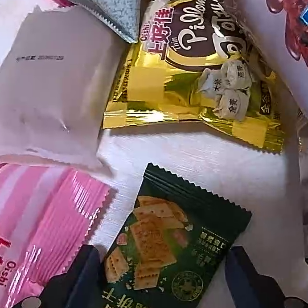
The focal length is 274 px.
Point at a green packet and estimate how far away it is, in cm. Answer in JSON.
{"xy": [163, 289], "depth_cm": 11.7}
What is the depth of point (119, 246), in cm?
12.1
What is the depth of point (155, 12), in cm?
11.6
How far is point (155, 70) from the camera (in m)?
0.117
